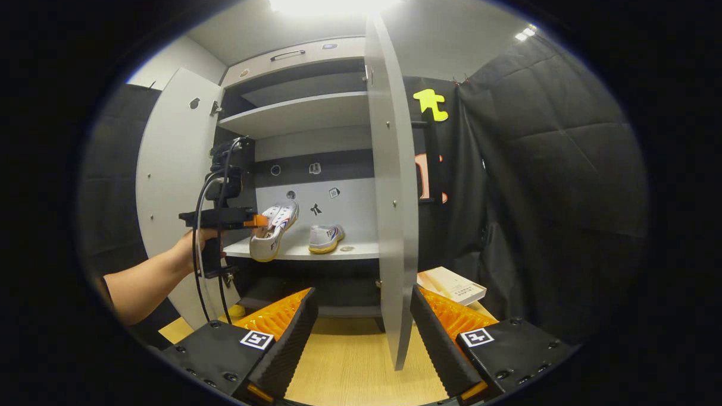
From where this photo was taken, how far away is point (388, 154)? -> About 211 mm.
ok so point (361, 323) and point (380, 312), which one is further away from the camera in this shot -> Point (361, 323) is further away.
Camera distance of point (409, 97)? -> 958 mm from the camera.
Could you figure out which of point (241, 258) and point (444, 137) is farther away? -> My answer is point (444, 137).
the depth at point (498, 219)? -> About 828 mm from the camera.
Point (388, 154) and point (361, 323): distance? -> Roughly 582 mm.
